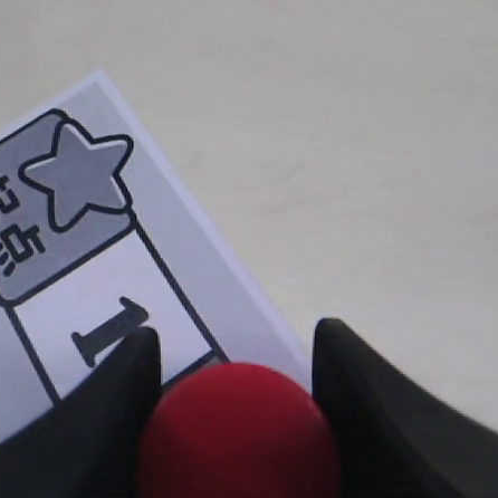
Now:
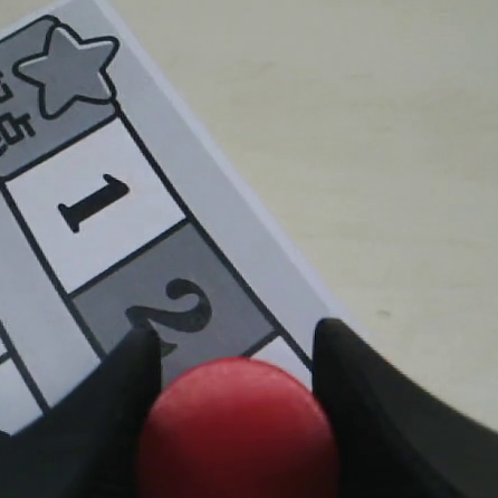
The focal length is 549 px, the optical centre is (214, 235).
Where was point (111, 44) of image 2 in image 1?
[124, 143]
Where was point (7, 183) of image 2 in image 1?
[15, 308]
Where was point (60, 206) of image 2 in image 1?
[74, 334]
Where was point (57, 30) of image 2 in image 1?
[66, 127]
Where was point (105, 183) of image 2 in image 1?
[122, 308]
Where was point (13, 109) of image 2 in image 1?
[21, 221]
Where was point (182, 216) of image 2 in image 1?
[208, 347]
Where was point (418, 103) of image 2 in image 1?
[461, 214]
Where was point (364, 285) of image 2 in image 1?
hidden
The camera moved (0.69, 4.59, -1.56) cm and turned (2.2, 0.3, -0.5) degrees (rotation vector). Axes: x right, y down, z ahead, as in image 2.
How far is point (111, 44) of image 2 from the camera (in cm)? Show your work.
Same point in image 1: (124, 143)
Lens distortion: small
With the camera's turn undone = (124, 143) rotated by (-2.2, -0.3, 0.5) degrees = (122, 164)
Parallax in y = 164 - 44 = 120 px
Pixels from centre = 164 - 235 = -71 px
Depth = (focal length · move down - pixels from centre · move ahead) / parallax = (549 · 4.59 - (-71) · (-1.56)) / 120 = (2519.91 - 110.76) / 120 = 2409.15 / 120 = 20.1 cm
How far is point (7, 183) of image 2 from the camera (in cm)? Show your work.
Same point in image 1: (15, 308)
Lens distortion: small
With the camera's turn undone = (15, 308) rotated by (-2.2, -0.3, 0.5) degrees = (10, 328)
Parallax in y = 328 - 183 = 145 px
Pixels from centre = 328 - 235 = 93 px
Depth = (focal length · move down - pixels from centre · move ahead) / parallax = (549 · 4.59 - 93 · (-1.56)) / 145 = (2519.91 - (-145.08)) / 145 = 2664.99 / 145 = 18.4 cm
